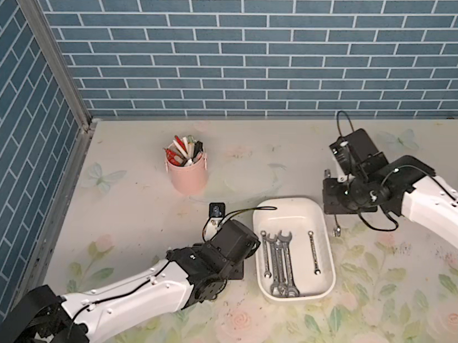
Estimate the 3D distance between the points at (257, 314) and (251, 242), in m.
0.261
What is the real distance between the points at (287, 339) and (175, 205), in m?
0.425
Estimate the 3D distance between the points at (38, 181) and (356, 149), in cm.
81.5
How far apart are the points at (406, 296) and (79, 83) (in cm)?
101.9
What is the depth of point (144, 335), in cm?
84.1
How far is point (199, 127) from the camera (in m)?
1.218
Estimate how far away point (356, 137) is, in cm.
65.9
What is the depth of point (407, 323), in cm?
85.7
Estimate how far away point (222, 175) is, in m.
1.104
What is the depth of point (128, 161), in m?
1.127
